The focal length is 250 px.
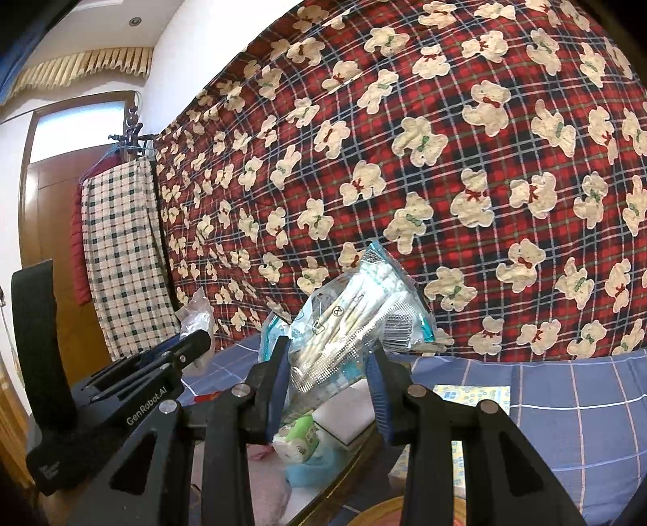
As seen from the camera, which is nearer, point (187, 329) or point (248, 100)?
point (187, 329)

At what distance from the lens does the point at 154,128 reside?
2.594 feet

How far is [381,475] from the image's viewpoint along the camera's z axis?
19.1 centimetres

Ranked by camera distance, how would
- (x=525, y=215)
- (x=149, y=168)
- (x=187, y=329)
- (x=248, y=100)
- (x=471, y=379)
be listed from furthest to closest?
(x=149, y=168) > (x=248, y=100) > (x=471, y=379) > (x=525, y=215) > (x=187, y=329)

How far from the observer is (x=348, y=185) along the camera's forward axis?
357 mm

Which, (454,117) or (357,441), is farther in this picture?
(454,117)

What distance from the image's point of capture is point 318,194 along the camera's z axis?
0.396 metres

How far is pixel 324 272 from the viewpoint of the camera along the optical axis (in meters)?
0.439

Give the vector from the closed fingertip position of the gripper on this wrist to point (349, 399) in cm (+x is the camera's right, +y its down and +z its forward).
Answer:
(2.3, 9.3, 11.6)

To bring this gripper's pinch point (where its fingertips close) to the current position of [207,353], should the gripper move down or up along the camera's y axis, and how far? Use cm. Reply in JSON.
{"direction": "down", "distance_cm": 2.5}

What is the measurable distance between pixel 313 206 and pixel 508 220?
11.86 inches

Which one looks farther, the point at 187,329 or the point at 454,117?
the point at 454,117

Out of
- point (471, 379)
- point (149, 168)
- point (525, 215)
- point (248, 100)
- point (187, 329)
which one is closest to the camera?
point (187, 329)

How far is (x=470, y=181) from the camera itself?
257 millimetres

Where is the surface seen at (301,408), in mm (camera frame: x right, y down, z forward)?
(-12, 63, 109)

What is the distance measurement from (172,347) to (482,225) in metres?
0.353

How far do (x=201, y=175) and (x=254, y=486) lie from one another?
707 mm

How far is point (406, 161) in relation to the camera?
0.294m

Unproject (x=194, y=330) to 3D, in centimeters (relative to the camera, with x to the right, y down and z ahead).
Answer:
(-11.3, 4.5, 18.9)

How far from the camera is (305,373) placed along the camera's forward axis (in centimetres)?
11.4

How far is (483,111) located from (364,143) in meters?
0.177

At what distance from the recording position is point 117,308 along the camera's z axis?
0.755 meters

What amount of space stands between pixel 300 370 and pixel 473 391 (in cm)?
20.7

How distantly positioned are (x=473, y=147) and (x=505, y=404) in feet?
0.962

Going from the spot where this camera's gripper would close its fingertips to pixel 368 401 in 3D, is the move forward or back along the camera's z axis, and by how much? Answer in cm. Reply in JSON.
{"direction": "forward", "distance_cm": 10.8}

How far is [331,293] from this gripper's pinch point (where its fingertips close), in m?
0.029

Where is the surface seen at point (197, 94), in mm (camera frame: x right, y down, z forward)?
(-375, -534, 501)
